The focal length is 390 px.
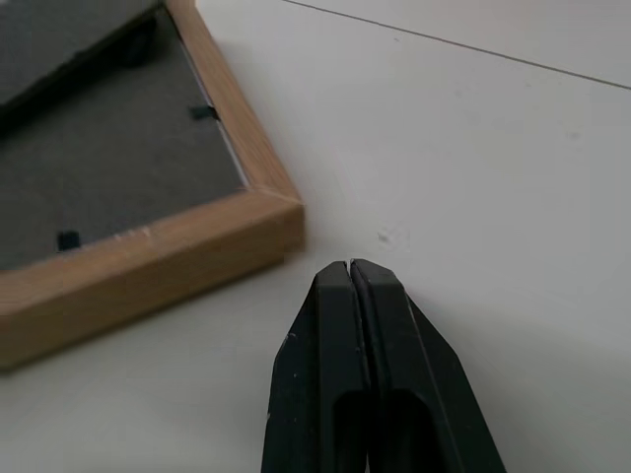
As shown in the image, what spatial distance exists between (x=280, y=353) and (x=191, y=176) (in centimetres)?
6.3

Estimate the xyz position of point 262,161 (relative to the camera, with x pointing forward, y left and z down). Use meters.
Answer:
(0.102, 0.012, -0.020)

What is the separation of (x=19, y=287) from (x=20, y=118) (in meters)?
0.074

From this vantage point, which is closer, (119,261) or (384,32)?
(119,261)

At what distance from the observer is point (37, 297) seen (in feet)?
0.273

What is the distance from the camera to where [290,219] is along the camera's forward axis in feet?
0.307

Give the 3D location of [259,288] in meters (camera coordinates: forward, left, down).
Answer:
(0.102, 0.013, 0.014)

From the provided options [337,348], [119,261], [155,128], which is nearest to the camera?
[337,348]

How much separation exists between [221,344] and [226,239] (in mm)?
25

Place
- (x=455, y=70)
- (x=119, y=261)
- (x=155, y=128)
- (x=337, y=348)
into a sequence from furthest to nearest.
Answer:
(x=455, y=70) → (x=155, y=128) → (x=119, y=261) → (x=337, y=348)

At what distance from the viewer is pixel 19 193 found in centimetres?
10.8

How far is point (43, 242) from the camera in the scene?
0.327ft

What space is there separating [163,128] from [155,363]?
0.233 feet

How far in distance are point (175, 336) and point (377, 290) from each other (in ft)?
0.176

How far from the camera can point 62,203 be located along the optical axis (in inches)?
4.15

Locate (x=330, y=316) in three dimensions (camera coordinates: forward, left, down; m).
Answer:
(0.068, -0.004, 0.014)

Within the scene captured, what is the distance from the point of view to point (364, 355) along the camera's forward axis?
0.206 feet

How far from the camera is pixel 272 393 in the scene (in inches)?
2.40

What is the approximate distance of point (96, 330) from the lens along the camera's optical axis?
9.4cm

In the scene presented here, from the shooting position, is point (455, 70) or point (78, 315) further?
point (455, 70)

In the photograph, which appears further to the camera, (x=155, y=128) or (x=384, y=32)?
(x=384, y=32)

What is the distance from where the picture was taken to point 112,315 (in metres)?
0.093
